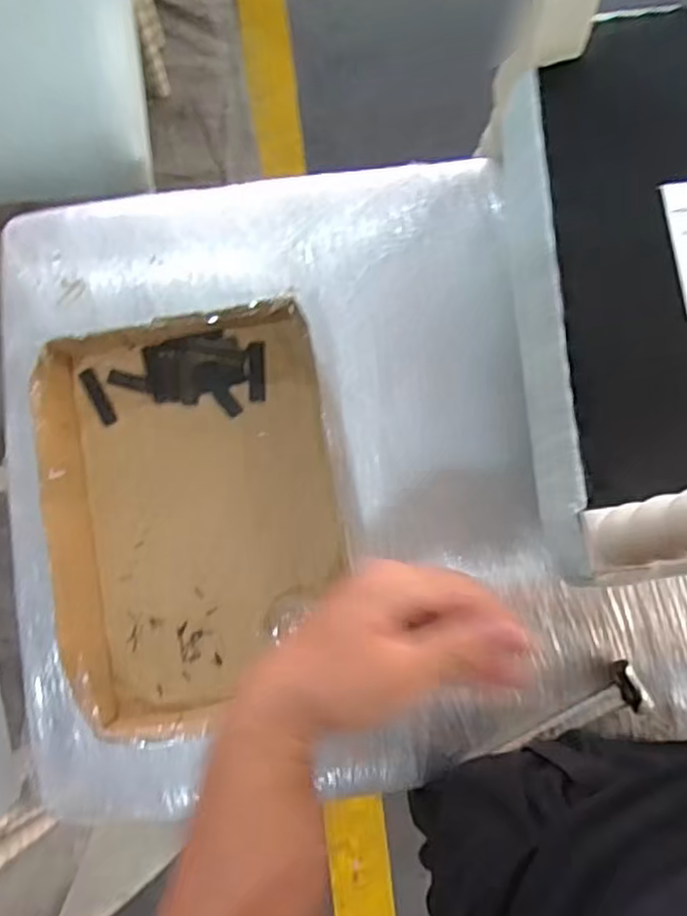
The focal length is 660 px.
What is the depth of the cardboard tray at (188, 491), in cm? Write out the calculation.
Endpoints: (188, 316), (188, 731)
Actual span ≈ 37.1 cm
Span in the image = 731 - 316 = 415 px
Depth = focal length * actual span / span in the image = 660 * 37.1 / 415 = 59.0 cm
